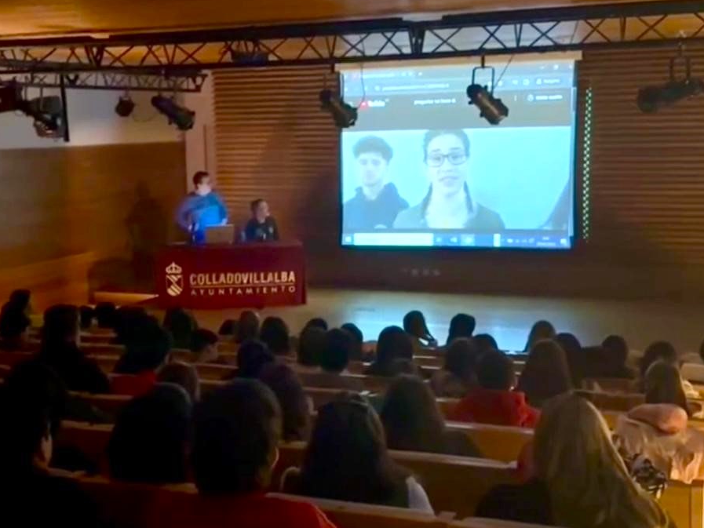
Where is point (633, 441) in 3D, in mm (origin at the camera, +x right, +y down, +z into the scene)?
(1037, 656, 3864)

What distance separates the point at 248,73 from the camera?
12482 mm

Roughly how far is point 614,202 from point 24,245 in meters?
6.19

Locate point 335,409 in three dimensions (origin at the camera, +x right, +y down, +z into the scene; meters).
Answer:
(-0.04, 0.39, 2.74)

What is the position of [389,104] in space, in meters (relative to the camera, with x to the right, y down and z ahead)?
(0.41, -1.78, 11.58)

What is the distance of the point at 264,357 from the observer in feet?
14.8

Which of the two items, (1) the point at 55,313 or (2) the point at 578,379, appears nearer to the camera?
(1) the point at 55,313

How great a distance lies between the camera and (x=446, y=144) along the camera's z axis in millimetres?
11479

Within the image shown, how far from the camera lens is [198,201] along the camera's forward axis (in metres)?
11.4

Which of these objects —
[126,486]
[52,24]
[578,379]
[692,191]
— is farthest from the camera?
[692,191]

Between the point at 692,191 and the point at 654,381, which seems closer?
the point at 654,381

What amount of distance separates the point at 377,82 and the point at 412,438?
8386mm

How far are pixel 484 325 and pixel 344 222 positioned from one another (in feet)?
9.29

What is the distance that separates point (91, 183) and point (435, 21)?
5.14m

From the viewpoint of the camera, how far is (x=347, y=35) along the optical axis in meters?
8.65

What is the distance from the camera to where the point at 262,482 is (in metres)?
2.36

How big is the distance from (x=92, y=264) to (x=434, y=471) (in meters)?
8.60

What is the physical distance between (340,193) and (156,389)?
954cm

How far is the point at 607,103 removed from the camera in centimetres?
1108

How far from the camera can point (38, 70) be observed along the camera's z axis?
863cm

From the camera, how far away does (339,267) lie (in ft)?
40.0

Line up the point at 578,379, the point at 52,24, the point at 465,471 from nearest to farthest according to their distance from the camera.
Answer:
the point at 465,471 < the point at 578,379 < the point at 52,24

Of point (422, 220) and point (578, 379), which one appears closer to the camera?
point (578, 379)
